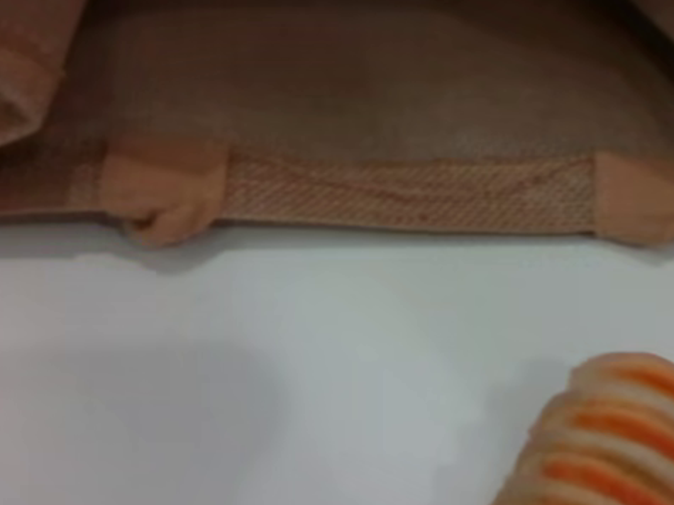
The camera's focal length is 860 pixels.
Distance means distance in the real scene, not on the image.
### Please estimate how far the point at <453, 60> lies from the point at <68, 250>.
15.4 centimetres

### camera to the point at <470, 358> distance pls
23.8 centimetres

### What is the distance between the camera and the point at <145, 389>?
22.1 centimetres

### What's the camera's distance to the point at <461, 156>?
28.0 centimetres

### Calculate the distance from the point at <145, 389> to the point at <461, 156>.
12.6 centimetres

